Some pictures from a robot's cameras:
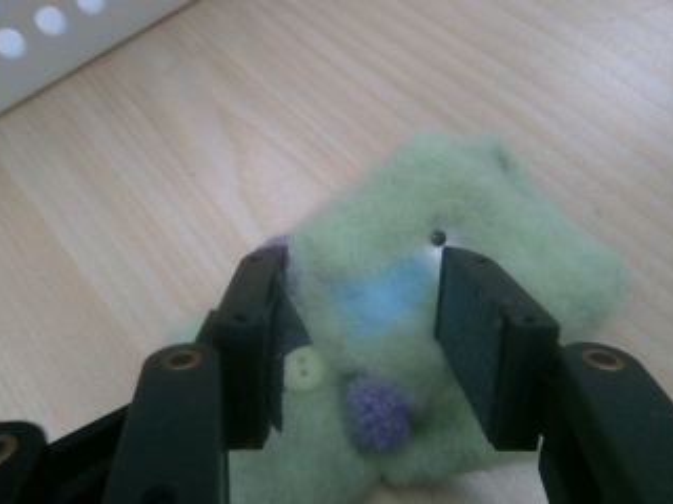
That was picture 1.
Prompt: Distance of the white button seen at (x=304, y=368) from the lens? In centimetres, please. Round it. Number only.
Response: 10

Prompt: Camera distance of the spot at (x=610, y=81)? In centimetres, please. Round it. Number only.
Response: 17

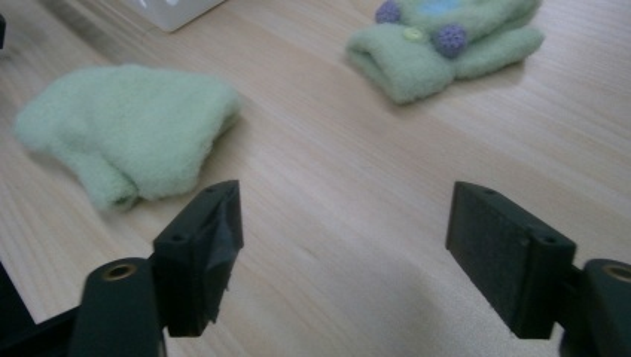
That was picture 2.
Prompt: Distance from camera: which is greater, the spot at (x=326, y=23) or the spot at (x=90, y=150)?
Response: spot at (x=326, y=23)

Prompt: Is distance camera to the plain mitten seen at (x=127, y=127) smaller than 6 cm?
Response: no

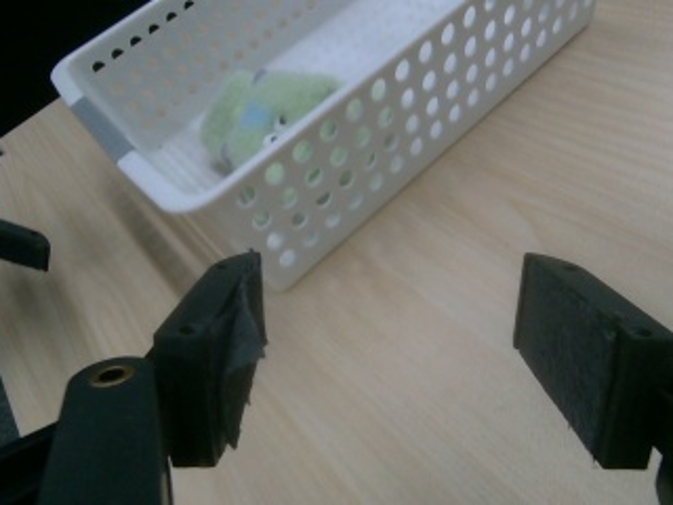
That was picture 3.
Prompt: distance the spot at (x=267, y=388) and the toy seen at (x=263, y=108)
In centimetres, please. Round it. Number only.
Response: 15

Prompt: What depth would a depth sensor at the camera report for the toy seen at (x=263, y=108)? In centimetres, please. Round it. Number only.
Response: 26

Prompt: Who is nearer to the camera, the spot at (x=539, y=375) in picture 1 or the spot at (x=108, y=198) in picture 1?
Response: spot at (x=539, y=375) in picture 1

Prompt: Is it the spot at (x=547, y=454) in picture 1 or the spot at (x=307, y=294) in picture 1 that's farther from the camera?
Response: spot at (x=307, y=294) in picture 1

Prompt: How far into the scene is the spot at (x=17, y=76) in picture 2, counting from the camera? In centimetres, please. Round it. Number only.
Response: 22

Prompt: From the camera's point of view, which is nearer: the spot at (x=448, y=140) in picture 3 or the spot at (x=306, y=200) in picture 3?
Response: spot at (x=306, y=200) in picture 3

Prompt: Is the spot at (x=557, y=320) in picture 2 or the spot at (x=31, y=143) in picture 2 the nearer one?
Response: spot at (x=557, y=320) in picture 2

